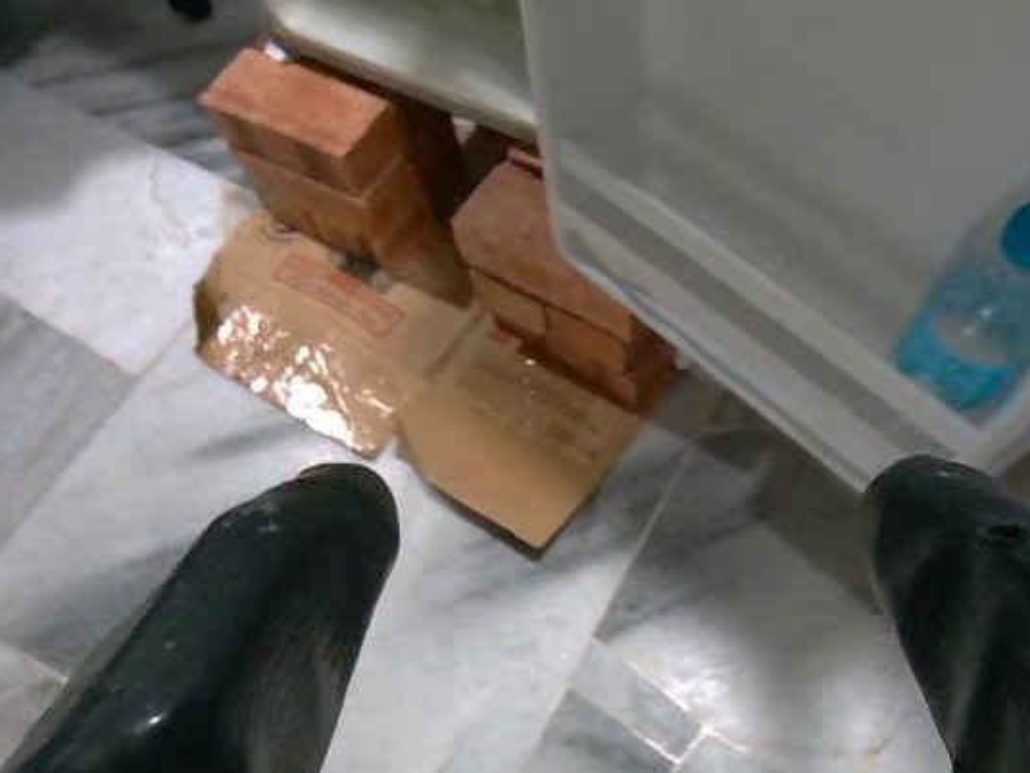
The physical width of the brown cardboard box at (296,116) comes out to 106 mm.
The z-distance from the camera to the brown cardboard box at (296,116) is 823 mm.
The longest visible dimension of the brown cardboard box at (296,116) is 219 mm.
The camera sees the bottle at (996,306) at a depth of 367 mm.
